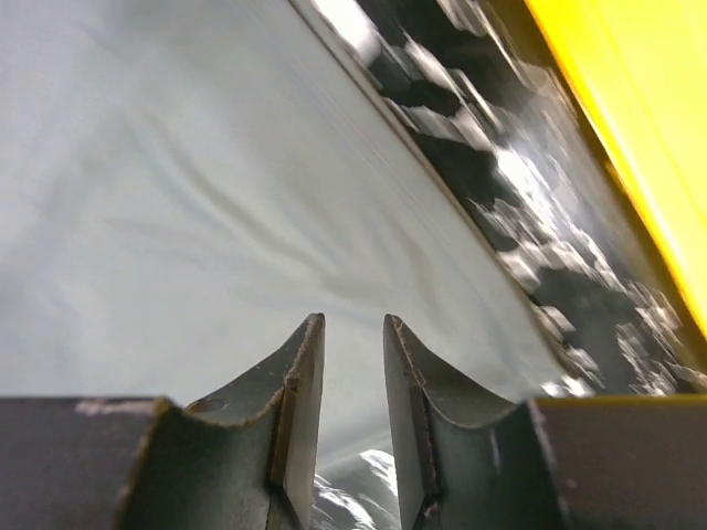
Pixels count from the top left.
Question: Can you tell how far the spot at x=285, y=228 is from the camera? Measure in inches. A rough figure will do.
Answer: 9 inches

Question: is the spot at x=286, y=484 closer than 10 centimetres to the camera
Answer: yes

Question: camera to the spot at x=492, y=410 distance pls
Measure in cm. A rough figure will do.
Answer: 7 centimetres

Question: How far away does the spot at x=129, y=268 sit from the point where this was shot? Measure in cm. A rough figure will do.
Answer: 25 centimetres

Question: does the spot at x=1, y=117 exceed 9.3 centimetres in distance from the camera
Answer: yes

